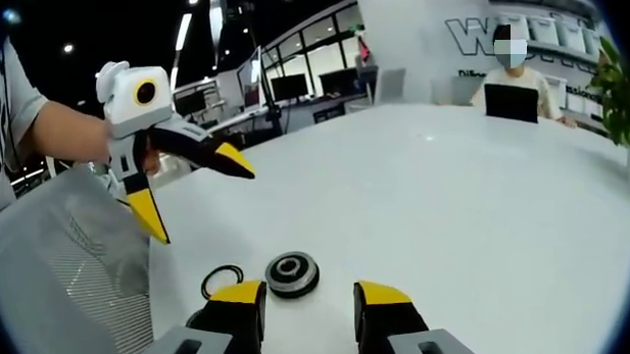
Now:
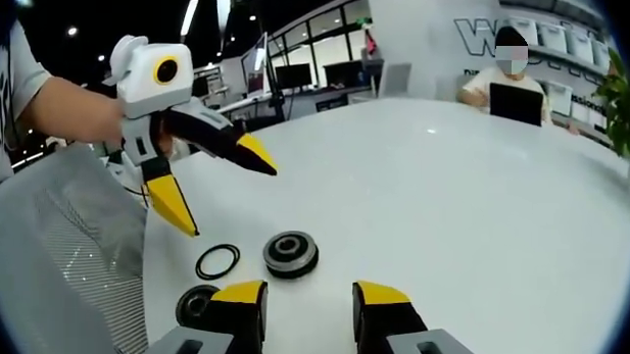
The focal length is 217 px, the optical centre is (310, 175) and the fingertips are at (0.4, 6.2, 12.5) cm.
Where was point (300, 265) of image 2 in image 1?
[302, 285]
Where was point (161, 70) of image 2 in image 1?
[141, 93]
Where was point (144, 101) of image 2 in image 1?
[128, 122]
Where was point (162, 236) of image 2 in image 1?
[167, 256]
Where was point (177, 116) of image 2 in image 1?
[161, 133]
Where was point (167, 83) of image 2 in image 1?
[147, 103]
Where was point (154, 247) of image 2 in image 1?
[160, 267]
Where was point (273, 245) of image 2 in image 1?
[274, 266]
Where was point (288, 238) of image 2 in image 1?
[289, 259]
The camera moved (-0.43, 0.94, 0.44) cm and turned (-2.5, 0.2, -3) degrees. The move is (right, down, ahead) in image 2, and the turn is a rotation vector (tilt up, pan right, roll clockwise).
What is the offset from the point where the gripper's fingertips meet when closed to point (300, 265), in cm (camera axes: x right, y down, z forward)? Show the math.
In image 1: (302, 285)
Lens distortion: small
Without the rotation = (302, 285) rotated by (2.5, -0.2, 3) degrees = (296, 273)
Disparity in y = 273 − 265 = 8 px, too small to triangulate
Depth by eye ≈ 14.7 cm
Right of the camera ≈ -0.7 cm
Down from the camera ≈ 6.5 cm
From the fingertips = (right, down, depth) − fingertips = (-0.7, 6.5, 14.7) − (0.4, 6.2, 12.5) = (-1.1, 0.3, 2.2) cm
Between the fingers? no
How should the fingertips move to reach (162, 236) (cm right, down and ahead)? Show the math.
In image 1: (167, 256)
Lens distortion: too large to triangulate
Depth by eye ≈ 22.4 cm
Right of the camera ≈ -18.9 cm
Down from the camera ≈ 7.8 cm
From the fingertips = (right, down, depth) − fingertips = (-18.9, 7.8, 22.4) − (0.4, 6.2, 12.5) = (-19.3, 1.6, 9.9) cm
Between the fingers? no
